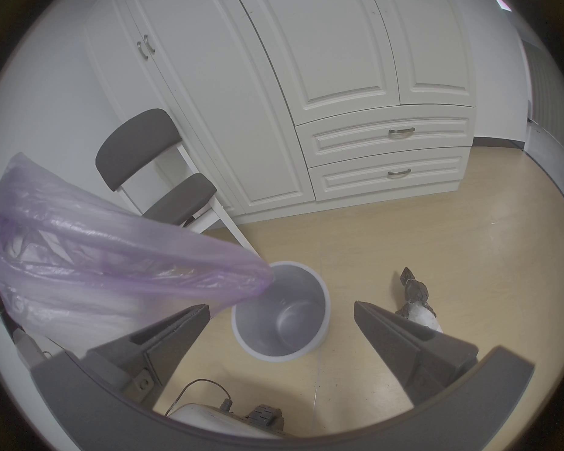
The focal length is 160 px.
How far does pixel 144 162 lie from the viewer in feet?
1.622

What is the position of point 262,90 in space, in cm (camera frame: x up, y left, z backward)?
(46.3, 6.5, -44.0)

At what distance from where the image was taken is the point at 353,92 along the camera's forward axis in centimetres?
40.7

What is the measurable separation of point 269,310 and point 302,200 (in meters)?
0.526

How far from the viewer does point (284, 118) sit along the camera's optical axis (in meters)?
0.509

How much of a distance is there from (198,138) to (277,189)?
432 mm

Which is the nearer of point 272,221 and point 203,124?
point 203,124

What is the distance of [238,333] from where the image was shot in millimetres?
293

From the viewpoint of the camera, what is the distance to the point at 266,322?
1.452 feet

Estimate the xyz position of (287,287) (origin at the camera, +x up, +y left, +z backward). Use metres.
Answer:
(-0.186, -0.018, -0.454)

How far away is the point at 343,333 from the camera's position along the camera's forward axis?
411 millimetres

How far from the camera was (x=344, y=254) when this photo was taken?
60.7cm

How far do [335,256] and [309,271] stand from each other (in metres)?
0.311

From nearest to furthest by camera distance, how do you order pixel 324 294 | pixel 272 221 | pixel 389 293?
pixel 324 294 < pixel 389 293 < pixel 272 221

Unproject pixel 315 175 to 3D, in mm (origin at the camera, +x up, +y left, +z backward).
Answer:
(216, -145, -669)

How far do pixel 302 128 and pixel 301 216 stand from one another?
0.453 m

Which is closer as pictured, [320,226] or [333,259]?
[333,259]

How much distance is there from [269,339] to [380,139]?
2.569 ft

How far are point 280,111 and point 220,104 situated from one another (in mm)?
232

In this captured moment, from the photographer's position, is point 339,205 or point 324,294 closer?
point 324,294

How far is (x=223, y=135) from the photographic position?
1.879 ft

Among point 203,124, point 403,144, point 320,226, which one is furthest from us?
point 320,226

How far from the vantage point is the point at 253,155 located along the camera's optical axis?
633 millimetres
